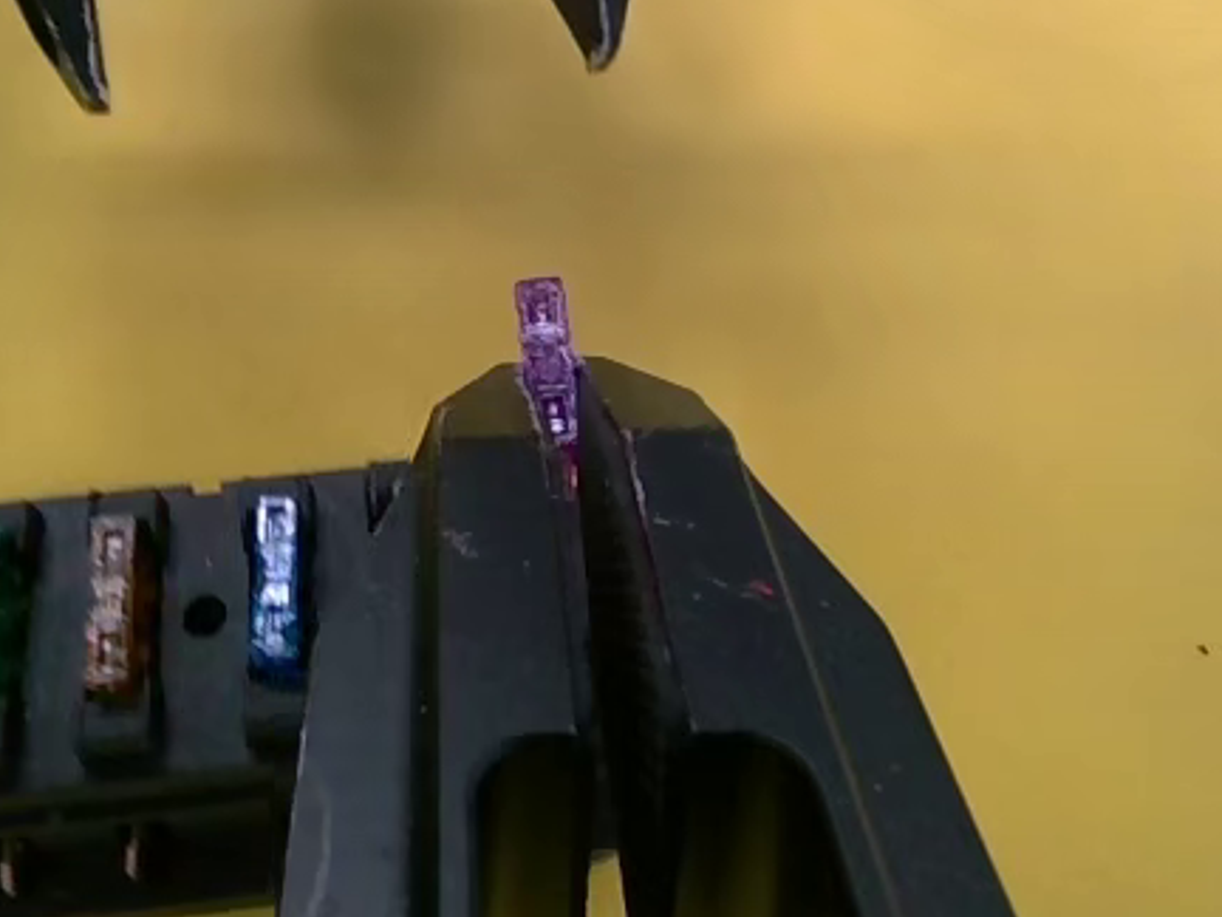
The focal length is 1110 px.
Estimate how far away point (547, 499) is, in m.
0.071
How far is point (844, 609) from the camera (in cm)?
6.7
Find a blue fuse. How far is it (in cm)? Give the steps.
Location: (281, 558)
Edge pixels: (278, 496), (278, 683)
Apparent span = 683 - 496 = 187 px
Real span ≈ 2.2 cm
Depth = focal length * real span / apparent span = 1110 * 2.2 / 187 = 13.1 cm
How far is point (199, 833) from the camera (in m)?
0.125
